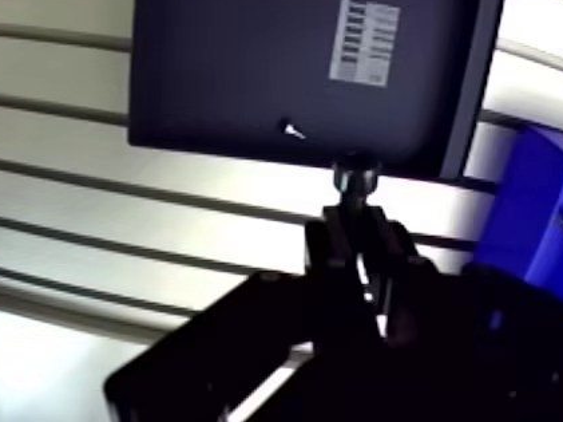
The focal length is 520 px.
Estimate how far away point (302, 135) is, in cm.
32.0
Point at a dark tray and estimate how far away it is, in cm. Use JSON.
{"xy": [232, 52], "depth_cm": 30.3}
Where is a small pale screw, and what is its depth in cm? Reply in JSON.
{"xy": [290, 129], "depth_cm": 31.6}
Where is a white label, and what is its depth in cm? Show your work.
Location: (365, 39)
Endpoints: (357, 83), (371, 2)
Span in pixels = sqrt((371 - 357)**2 + (83 - 2)**2) = 82 px
True span ~ 5.0 cm
Distance = focal length * true span / span in pixels = 520 * 5.0 / 82 = 31.7 cm
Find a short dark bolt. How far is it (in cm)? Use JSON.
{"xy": [356, 174], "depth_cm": 16.4}
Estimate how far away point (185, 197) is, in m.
0.357
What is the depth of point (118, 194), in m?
0.351
